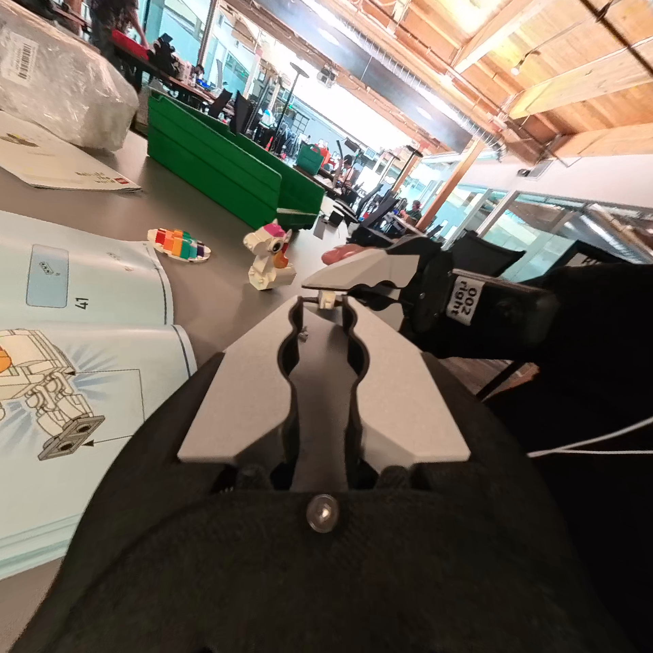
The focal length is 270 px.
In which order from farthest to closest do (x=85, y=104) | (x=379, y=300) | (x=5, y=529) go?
(x=85, y=104) → (x=379, y=300) → (x=5, y=529)

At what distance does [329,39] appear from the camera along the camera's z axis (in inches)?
175.09

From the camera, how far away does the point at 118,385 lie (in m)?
0.14

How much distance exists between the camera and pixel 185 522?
49mm

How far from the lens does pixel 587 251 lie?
2.351 ft

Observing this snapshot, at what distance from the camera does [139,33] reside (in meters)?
3.21

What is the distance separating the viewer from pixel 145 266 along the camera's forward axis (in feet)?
0.75

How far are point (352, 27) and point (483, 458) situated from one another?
6.18 m

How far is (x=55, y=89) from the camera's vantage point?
329mm

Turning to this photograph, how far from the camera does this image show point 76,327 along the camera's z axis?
156 millimetres

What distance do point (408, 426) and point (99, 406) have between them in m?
0.14

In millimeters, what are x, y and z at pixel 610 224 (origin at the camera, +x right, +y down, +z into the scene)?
(4141, -1488, 3988)

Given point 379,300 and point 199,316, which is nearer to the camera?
point 379,300

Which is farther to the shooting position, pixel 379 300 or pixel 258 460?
pixel 379 300

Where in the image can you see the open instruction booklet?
(70, 318)

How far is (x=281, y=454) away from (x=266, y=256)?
0.858 feet

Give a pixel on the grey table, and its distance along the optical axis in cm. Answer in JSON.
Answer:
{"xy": [212, 212], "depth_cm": 45.2}

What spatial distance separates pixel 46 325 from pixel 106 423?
0.07 metres

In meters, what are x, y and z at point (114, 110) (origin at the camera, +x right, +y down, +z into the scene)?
(-0.293, -0.300, 0.380)
